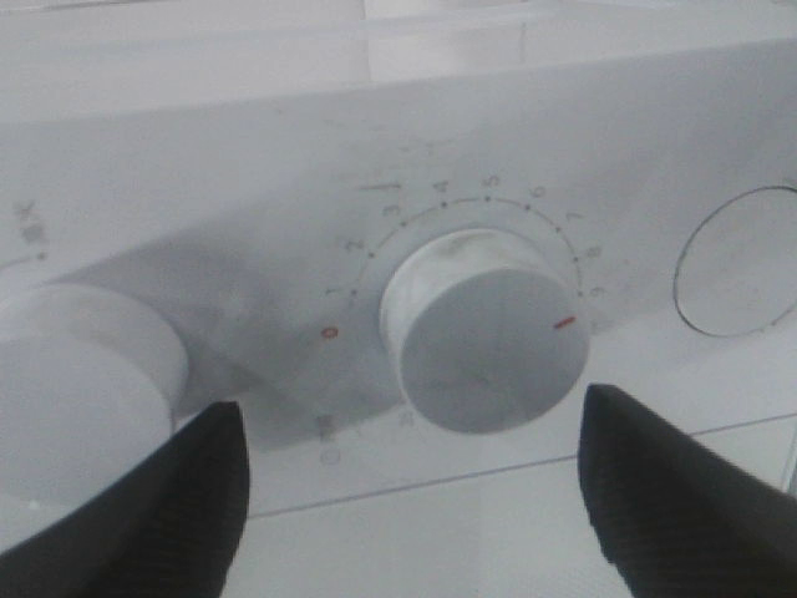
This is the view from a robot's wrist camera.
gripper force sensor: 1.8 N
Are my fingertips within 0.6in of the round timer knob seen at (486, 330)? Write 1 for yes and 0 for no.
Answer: 0
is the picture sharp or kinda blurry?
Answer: a bit blurry and washed out
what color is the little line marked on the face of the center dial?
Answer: red
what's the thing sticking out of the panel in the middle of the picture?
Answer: it's a round control knob, like the ones on a stove or oven.
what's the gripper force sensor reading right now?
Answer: 1.8 N
